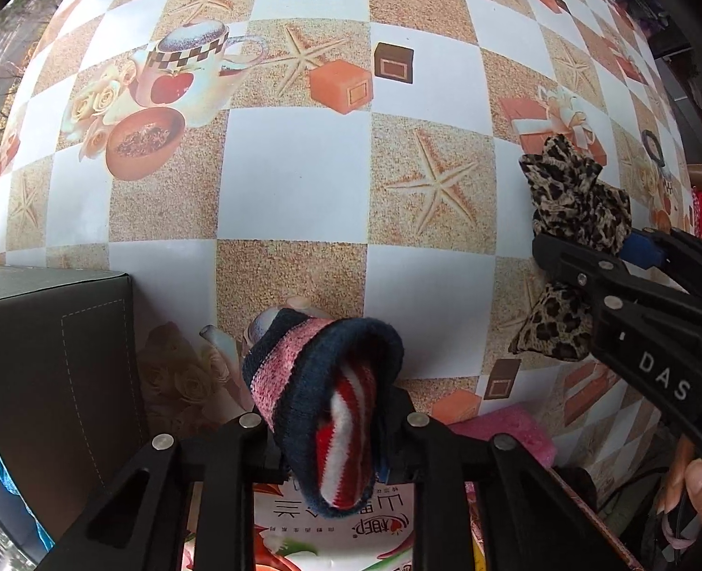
the spot at pixel (465, 120) depth (from camera): 0.12m.
the spot at pixel (338, 274) distance from viewpoint: 0.13m.
the spot at pixel (478, 180) depth from viewpoint: 0.13m.
the spot at pixel (212, 423) camera depth: 0.13m.
the spot at pixel (573, 295) distance from lens: 0.10m.
the spot at pixel (452, 349) depth estimate: 0.14m.
depth reading for the spot at pixel (386, 64): 0.11m.
